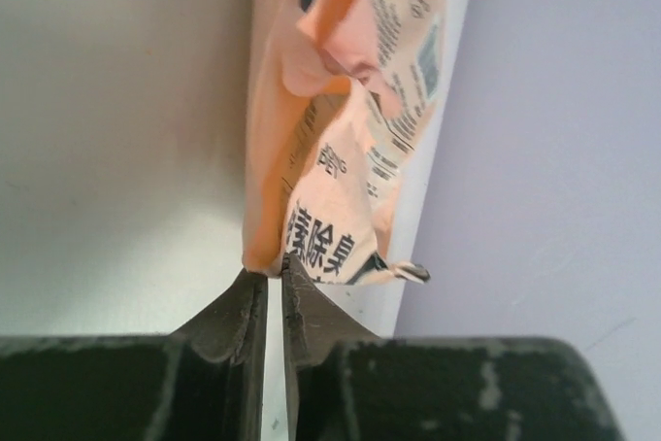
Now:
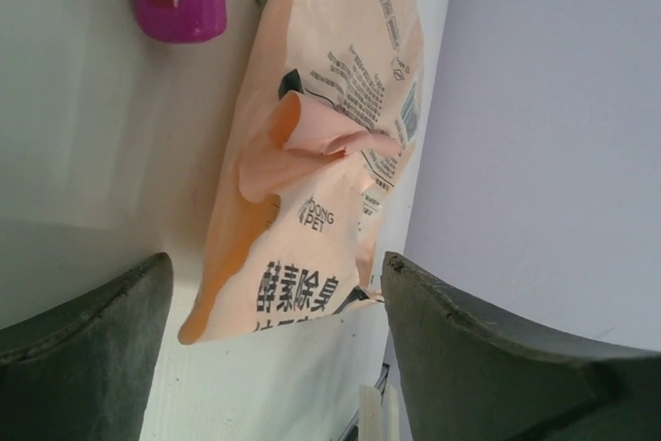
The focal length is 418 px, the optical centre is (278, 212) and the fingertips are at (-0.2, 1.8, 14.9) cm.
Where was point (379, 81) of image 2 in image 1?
[395, 13]
